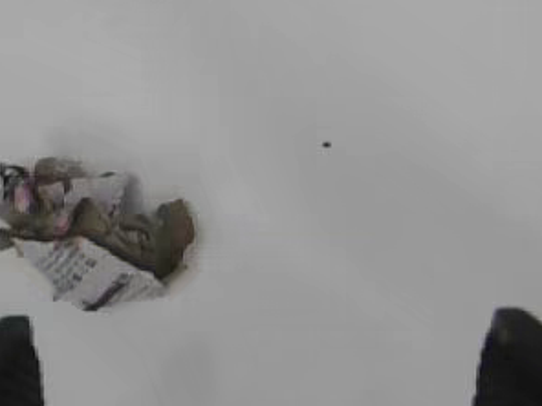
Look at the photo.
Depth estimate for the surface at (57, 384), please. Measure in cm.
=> Around 26.8 cm
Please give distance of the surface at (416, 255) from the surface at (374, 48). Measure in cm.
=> Around 6.1 cm
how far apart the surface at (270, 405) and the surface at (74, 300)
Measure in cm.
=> Around 6.4 cm
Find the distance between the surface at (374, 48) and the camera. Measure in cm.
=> Around 26.0 cm
